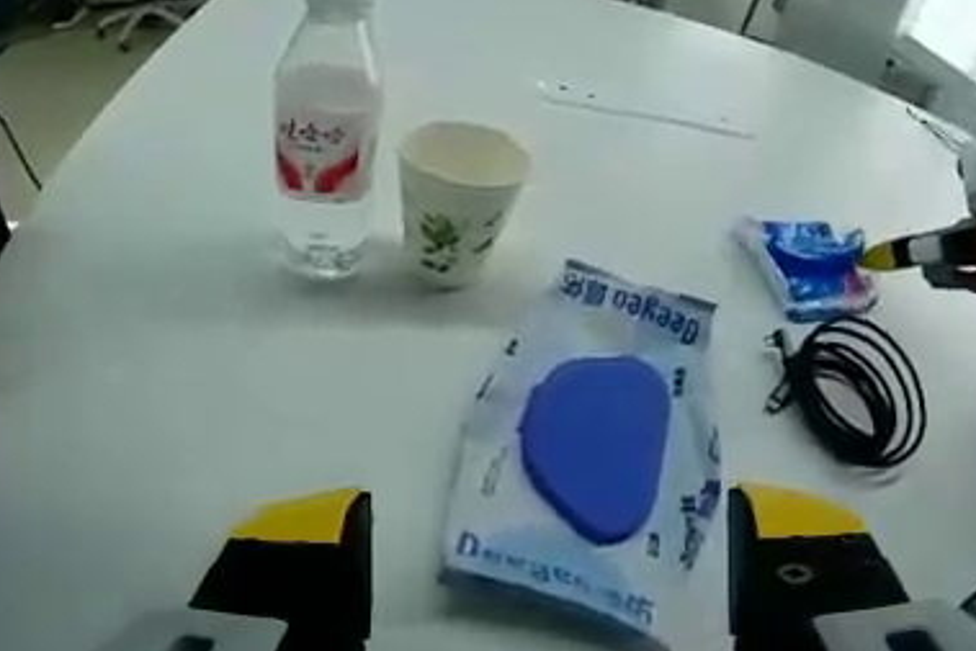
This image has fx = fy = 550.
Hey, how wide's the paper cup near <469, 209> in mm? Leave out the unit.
59

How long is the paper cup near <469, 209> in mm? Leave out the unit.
93

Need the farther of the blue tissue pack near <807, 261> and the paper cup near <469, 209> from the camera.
blue tissue pack

